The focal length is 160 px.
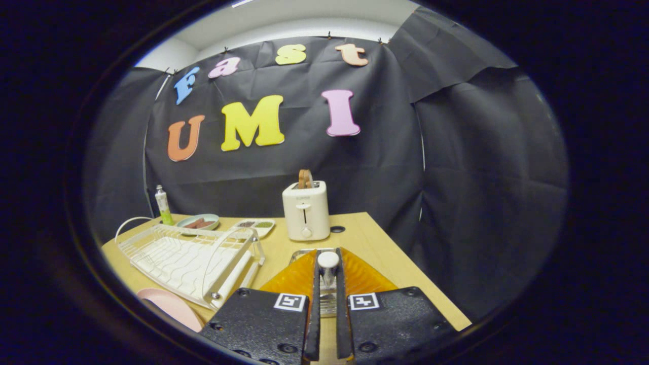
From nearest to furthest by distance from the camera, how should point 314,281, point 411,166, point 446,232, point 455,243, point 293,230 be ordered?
point 314,281 → point 293,230 → point 455,243 → point 446,232 → point 411,166

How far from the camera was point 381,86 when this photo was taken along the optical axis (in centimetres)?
71.8

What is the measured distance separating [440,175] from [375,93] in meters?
0.598

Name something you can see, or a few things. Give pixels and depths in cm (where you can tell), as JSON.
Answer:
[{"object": "small white rectangular tray", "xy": [256, 225]}, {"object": "white round-tipped spoon", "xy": [328, 260], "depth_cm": 10.5}, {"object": "white wire dish rack", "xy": [187, 258]}, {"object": "shallow grey-green dish", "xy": [199, 221], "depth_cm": 52.8}, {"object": "cream two-slot toaster", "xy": [305, 210], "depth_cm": 42.5}, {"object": "translucent orange ribbed basket", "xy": [291, 276], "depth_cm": 9.1}]

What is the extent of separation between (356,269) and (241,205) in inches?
30.08

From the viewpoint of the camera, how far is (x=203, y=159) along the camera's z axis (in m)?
0.660

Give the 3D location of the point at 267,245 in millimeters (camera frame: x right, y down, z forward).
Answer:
(-182, 199, 430)

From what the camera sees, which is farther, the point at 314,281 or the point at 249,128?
the point at 249,128

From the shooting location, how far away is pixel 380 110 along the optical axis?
0.737 meters

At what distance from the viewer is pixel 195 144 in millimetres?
639

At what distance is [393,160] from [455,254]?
2.028 ft

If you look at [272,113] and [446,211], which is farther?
[272,113]

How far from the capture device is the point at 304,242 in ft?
1.474

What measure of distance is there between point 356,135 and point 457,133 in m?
0.479

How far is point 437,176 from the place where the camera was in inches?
25.52

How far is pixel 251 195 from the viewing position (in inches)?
28.31

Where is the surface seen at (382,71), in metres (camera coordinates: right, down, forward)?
(0.321, -0.805, 0.699)

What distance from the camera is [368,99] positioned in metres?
0.721
